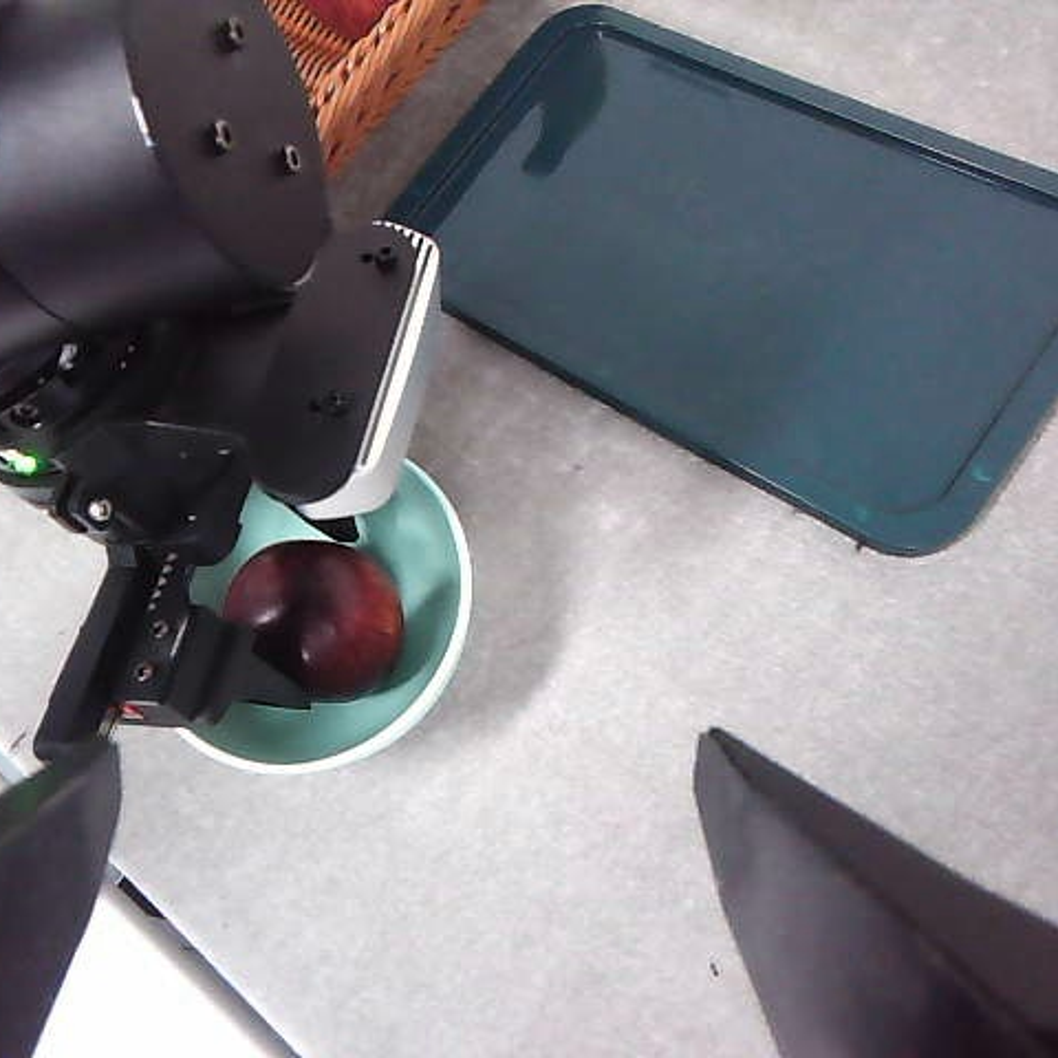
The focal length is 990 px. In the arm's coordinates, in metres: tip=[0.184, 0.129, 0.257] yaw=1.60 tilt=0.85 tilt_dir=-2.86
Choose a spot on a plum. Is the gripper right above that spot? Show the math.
Plum: pixel (314, 620)
Spot straight below the gripper: (602, 913)
Error right in the picture: about -0.081 m
Error up in the picture: about 0.087 m
Picture right, in the arm's axes = (cos(yaw), sin(yaw)) = (cos(1.60), sin(1.60)) = (-0.029, 1.000)
Picture up, in the arm's axes = (-sin(yaw), cos(yaw)) = (-1.000, -0.029)
Move = error right * picture right + error up * picture up = -0.081 * (-0.029, 1.000) + 0.087 * (-1.000, -0.029) = (-0.085, -0.084) m
New position = tip + move = (0.184, 0.129) + (-0.085, -0.084) = (0.099, 0.045) m
Length of the move = sqrt((-0.085)^2 + (-0.084)^2) = 0.120 m
Lined up (within 0.02 m)? 0.120 >= 0.02, so no
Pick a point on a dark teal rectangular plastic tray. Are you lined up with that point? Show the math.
Dark teal rectangular plastic tray: pixel (774, 265)
Spot straight below the gripper: (602, 913)
Error right in the picture: about 0.087 m
Error up in the picture: about 0.237 m
Picture right, in the arm's axes = (cos(yaw), sin(yaw)) = (cos(1.60), sin(1.60)) = (-0.029, 1.000)
Picture up, in the arm's axes = (-sin(yaw), cos(yaw)) = (-1.000, -0.029)
Move = error right * picture right + error up * picture up = 0.087 * (-0.029, 1.000) + 0.237 * (-1.000, -0.029) = (-0.240, 0.080) m
New position = tip + move = (0.184, 0.129) + (-0.240, 0.080) = (-0.056, 0.209) m
Length of the move = sqrt((-0.240)^2 + 0.080^2) = 0.253 m
Lined up (within 0.02 m)? 0.253 >= 0.02, so no
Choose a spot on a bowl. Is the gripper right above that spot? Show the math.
Bowl: pixel (437, 578)
Spot straight below the gripper: (602, 913)
Error right in the picture: about -0.049 m
Error up in the picture: about 0.113 m
Picture right, in the arm's axes = (cos(yaw), sin(yaw)) = (cos(1.60), sin(1.60)) = (-0.029, 1.000)
Picture up, in the arm's axes = (-sin(yaw), cos(yaw)) = (-1.000, -0.029)
Move = error right * picture right + error up * picture up = -0.049 * (-0.029, 1.000) + 0.113 * (-1.000, -0.029) = (-0.112, -0.052) m
New position = tip + move = (0.184, 0.129) + (-0.112, -0.052) = (0.072, 0.077) m
Length of the move = sqrt((-0.112)^2 + (-0.052)^2) = 0.123 m
Lined up (within 0.02 m)? 0.123 >= 0.02, so no
